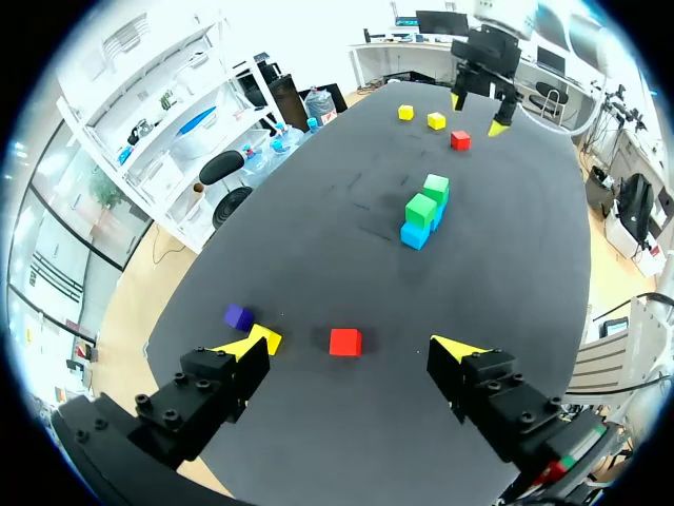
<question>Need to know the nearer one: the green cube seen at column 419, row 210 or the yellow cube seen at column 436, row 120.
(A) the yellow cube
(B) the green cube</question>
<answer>(B) the green cube</answer>
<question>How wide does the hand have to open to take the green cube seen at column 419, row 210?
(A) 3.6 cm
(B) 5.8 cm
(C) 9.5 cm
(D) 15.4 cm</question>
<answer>(A) 3.6 cm</answer>
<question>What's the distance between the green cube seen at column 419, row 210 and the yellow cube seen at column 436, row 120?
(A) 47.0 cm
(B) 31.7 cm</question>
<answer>(B) 31.7 cm</answer>
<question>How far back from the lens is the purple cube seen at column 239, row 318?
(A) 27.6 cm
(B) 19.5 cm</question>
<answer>(A) 27.6 cm</answer>
